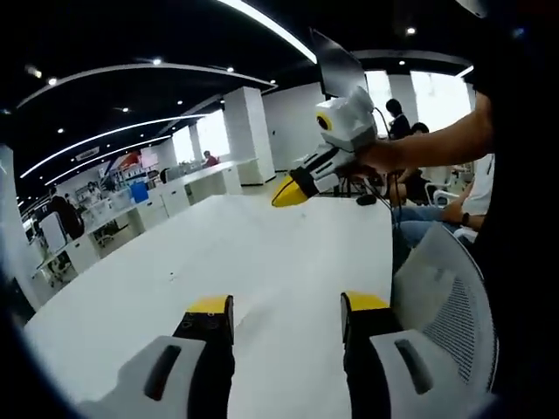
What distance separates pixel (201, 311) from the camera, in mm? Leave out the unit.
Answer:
79
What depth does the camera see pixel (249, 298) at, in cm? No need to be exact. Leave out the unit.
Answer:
39
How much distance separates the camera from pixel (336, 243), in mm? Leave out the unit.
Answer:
540
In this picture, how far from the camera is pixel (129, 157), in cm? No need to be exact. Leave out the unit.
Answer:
470
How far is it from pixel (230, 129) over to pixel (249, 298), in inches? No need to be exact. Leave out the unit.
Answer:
185
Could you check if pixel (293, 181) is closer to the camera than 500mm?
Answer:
yes
